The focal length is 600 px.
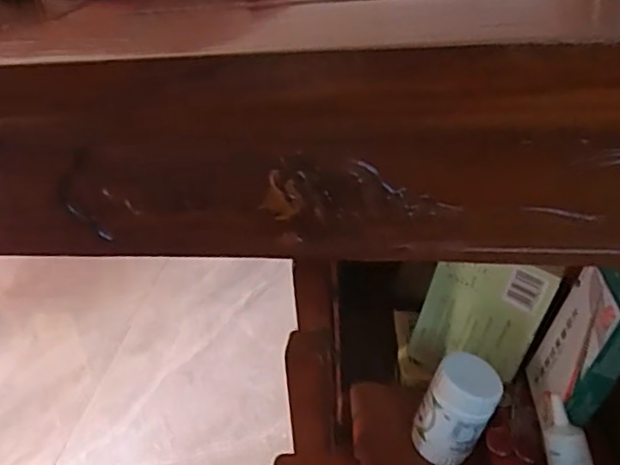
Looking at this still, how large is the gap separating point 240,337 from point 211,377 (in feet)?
0.33

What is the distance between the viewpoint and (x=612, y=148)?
202mm

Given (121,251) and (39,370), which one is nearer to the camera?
(121,251)

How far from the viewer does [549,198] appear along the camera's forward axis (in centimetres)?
21.7

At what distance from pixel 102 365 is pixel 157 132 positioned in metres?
0.98

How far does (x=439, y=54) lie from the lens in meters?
0.17

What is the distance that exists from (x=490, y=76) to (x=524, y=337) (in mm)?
431

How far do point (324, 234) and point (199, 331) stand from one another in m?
0.97

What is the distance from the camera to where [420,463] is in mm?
554

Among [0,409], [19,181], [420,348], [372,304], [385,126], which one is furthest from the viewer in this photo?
[0,409]

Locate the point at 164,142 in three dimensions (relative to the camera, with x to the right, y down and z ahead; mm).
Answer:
(-53, -33, 212)

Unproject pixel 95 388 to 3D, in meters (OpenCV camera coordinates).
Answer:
(-0.375, 0.270, 1.061)

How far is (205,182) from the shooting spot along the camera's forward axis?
8.95 inches

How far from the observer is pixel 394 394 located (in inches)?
24.15

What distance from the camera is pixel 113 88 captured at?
7.66 inches

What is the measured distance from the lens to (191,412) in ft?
3.24

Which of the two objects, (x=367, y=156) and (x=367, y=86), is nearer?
(x=367, y=86)

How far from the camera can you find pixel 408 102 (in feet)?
0.62

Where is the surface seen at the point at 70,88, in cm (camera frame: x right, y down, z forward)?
(-8.2, -4.9, 19.7)

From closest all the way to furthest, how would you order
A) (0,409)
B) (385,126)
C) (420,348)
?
(385,126), (420,348), (0,409)

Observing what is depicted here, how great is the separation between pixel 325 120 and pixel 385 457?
43.1 centimetres

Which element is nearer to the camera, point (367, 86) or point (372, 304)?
point (367, 86)

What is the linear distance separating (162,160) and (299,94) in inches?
2.46
